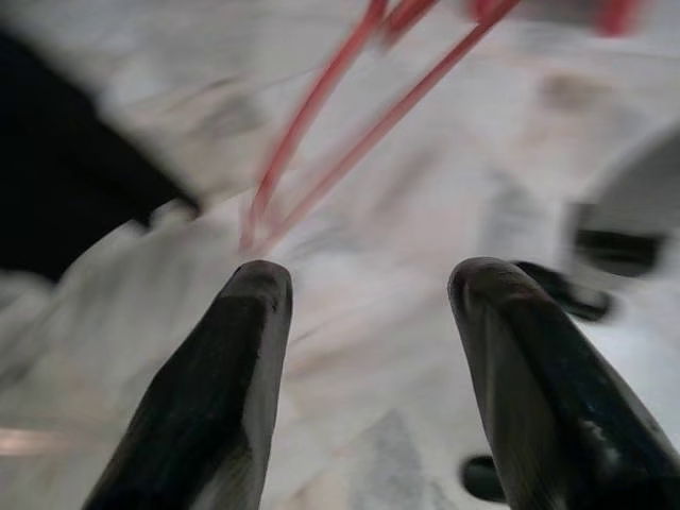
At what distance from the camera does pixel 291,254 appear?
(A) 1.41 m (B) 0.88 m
B
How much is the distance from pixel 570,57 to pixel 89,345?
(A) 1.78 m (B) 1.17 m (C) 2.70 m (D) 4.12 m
B
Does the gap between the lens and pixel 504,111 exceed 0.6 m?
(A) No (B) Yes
B
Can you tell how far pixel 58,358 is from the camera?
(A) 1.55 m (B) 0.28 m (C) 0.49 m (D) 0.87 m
D
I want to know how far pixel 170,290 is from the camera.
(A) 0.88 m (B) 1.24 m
A
